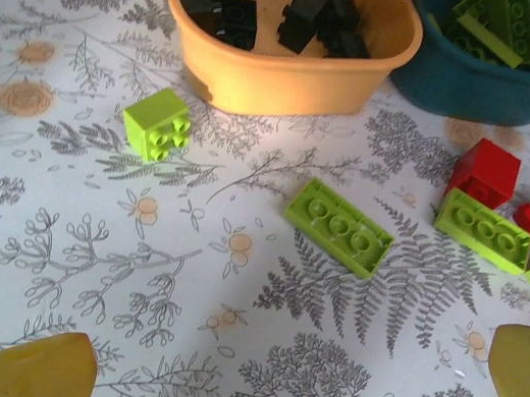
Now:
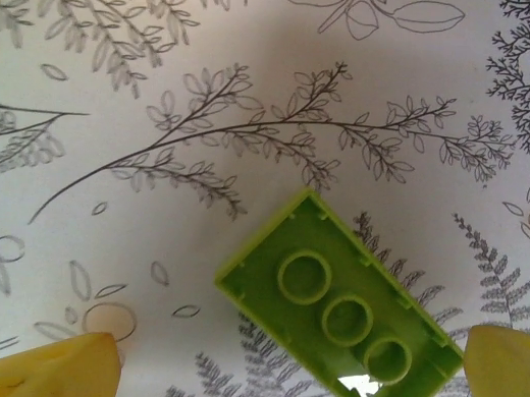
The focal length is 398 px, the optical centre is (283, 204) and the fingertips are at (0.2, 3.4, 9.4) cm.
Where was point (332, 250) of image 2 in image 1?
[328, 199]
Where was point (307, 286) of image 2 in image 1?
[321, 213]
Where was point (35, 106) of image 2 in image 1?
[207, 164]
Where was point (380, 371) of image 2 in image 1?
[359, 246]
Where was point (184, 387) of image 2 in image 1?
[275, 272]
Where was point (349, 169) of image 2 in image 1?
[326, 181]
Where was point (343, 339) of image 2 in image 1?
[340, 233]
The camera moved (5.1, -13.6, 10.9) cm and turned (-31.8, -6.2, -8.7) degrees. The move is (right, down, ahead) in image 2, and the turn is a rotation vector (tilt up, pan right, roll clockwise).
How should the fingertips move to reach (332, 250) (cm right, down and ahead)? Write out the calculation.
Same point in image 1: (328, 199)
Lens distortion: small
With the camera's turn undone = (328, 199) rotated by (31.8, 6.2, 8.7) degrees = (405, -39)
Disparity in y = -39 - 250 = -289 px
Pixels from centre = -39 - 204 = -243 px
Depth = (focal length * move down - pixels from centre * move ahead) / disparity = (398 * (-13.6) - (-243) * 10.9) / (-289) = (-5412.8 - (-2648.7)) / (-289) = -2764.1 / (-289) = 9.6 cm
Right of the camera = (x - centre x) * depth / focal length = (332 - 283) * 9.6 / 398 = 1.2 cm
Down from the camera = (y - centre y) * depth / focal length = (250 - 204) * 9.6 / 398 = 1.1 cm
From the fingertips = (right, down, depth) - fingertips = (1.2, 1.1, 9.6) - (0.2, 3.4, 9.4) = (1.0, -2.3, 0.2) cm
Between the fingers? no
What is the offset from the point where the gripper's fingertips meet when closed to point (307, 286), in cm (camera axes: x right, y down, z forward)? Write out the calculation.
Same point in image 1: (321, 213)
Lens distortion: small
With the camera's turn undone = (321, 213) rotated by (31.8, 6.2, 8.7) degrees = (393, -21)
Disparity in y = -21 - 286 = -307 px
Pixels from centre = -21 - 204 = -225 px
Depth = (focal length * move down - pixels from centre * move ahead) / disparity = (398 * (-13.6) - (-225) * 10.9) / (-307) = (-5412.8 - (-2452.5)) / (-307) = -2960.3 / (-307) = 9.6 cm
Right of the camera = (x - centre x) * depth / focal length = (307 - 283) * 9.6 / 398 = 0.6 cm
Down from the camera = (y - centre y) * depth / focal length = (286 - 204) * 9.6 / 398 = 2.0 cm
From the fingertips = (right, down, depth) - fingertips = (0.6, 2.0, 9.6) - (0.2, 3.4, 9.4) = (0.4, -1.4, 0.2) cm
Between the fingers? maybe
